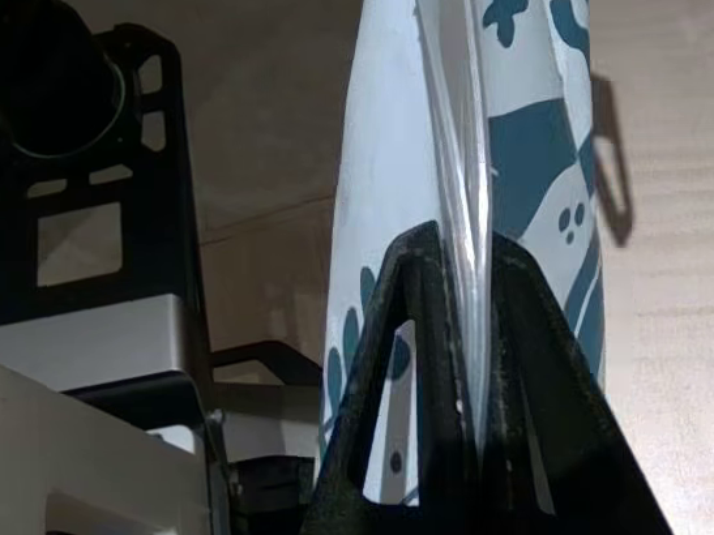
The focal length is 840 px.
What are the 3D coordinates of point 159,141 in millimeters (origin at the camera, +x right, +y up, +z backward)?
(-135, 87, -589)

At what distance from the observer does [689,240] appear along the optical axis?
331 millimetres

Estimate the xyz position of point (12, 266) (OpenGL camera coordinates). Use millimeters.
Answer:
(-226, 0, -563)

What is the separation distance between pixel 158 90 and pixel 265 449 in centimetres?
40.5

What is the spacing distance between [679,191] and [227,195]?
39.55 inches

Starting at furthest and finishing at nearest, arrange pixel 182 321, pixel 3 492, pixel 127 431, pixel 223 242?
pixel 223 242
pixel 182 321
pixel 127 431
pixel 3 492

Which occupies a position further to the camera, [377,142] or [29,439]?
[29,439]

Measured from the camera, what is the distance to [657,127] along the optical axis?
1.164 feet

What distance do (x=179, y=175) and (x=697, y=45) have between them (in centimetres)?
34.1

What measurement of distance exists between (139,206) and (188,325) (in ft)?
0.311

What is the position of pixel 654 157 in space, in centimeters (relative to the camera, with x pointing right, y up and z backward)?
(12.5, 4.6, -34.9)

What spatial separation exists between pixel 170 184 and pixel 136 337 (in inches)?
4.33

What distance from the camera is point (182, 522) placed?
0.448m

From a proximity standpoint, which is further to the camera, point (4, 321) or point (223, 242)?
point (223, 242)

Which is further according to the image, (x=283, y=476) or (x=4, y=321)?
(x=283, y=476)

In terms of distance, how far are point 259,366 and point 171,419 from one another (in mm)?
425

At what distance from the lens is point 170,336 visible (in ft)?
1.695

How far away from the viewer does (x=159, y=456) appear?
440 mm

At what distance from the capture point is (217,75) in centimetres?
138.4

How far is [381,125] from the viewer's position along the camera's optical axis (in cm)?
13.6

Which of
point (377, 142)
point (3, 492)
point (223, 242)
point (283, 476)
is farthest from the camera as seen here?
point (223, 242)

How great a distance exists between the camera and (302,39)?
136.0 cm

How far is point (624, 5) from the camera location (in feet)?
1.255
